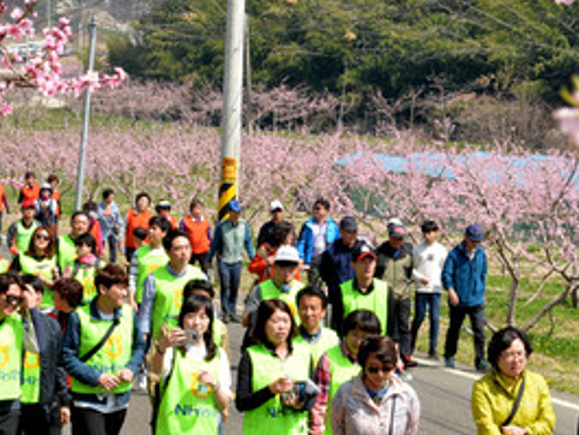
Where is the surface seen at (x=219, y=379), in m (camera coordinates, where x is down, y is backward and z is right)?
(0.99, -7.84, -0.43)

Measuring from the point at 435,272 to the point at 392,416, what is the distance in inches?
392

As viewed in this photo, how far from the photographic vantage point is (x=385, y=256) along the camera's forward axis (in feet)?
48.1

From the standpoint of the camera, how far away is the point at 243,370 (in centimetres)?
795

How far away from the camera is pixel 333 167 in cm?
4224

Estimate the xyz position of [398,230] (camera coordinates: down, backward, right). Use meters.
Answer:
(0.15, -14.62, 1.24)

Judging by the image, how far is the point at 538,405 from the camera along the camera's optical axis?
756cm

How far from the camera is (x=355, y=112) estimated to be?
5959cm

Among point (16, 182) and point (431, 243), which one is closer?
point (431, 243)

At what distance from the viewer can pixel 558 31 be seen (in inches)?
2006

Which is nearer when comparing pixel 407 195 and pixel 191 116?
pixel 407 195

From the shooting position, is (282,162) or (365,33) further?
(365,33)

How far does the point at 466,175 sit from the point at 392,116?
31.0m

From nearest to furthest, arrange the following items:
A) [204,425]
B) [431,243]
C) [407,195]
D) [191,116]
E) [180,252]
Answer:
[204,425] < [180,252] < [431,243] < [407,195] < [191,116]

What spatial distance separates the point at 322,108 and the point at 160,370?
51.6 meters

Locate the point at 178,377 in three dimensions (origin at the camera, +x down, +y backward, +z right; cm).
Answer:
(97, -780, -68)

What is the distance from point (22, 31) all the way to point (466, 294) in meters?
7.70

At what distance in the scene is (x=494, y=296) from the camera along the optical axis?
28.2 meters

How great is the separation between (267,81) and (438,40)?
33.7 ft

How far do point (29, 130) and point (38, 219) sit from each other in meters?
48.2

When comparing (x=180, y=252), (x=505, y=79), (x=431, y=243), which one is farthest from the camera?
(x=505, y=79)

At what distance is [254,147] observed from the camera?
1715 inches

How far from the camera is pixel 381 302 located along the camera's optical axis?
437 inches
